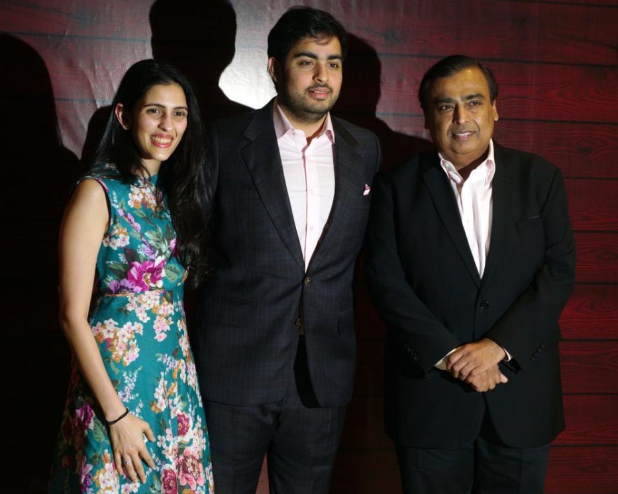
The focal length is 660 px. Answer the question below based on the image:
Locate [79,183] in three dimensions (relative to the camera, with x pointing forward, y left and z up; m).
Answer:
(1.53, 0.53, 0.15)

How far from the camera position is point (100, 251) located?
1.54 m

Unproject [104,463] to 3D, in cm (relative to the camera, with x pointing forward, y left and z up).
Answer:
(150, 46, -49)

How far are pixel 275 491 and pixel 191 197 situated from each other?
2.97 ft

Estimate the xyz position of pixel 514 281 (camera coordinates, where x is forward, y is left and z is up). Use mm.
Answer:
(1749, -543, -90)

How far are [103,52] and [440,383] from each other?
151cm

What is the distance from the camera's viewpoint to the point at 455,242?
174 cm

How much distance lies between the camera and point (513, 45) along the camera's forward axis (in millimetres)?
2355

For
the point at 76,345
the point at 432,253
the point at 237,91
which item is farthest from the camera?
the point at 237,91

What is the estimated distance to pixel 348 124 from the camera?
6.72 ft

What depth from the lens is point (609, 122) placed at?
2420 mm

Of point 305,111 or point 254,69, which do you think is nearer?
point 305,111

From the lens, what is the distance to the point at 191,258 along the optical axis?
1700mm

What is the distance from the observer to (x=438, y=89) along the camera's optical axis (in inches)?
71.5

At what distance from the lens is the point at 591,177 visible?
95.8 inches

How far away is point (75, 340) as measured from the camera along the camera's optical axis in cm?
146

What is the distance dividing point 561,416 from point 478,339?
0.35 metres

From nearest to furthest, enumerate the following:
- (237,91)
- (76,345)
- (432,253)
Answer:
(76,345)
(432,253)
(237,91)

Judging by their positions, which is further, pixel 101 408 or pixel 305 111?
pixel 305 111

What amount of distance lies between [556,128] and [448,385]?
1.16 m

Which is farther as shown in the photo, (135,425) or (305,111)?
(305,111)

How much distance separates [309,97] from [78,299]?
2.70ft

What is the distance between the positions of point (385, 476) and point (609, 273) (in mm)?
1128
